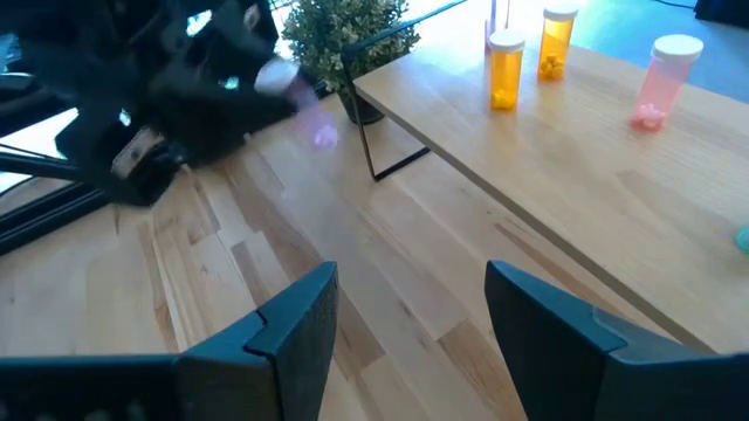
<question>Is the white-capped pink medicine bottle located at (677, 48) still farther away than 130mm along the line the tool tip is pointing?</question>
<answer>yes</answer>
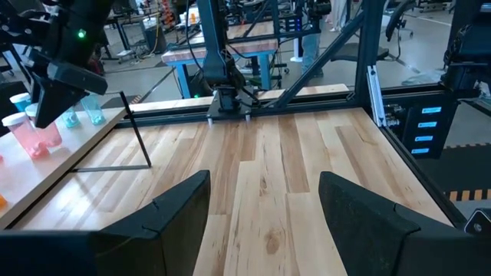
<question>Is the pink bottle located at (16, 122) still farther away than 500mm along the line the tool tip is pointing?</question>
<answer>no</answer>
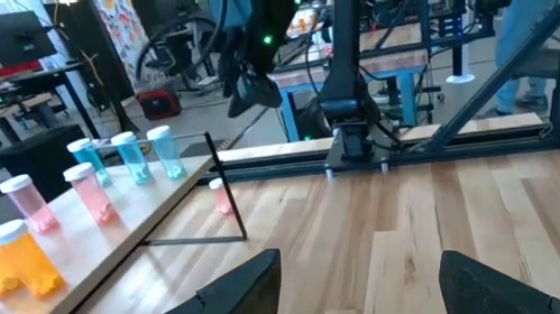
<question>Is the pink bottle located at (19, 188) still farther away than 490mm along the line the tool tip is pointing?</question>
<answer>no</answer>
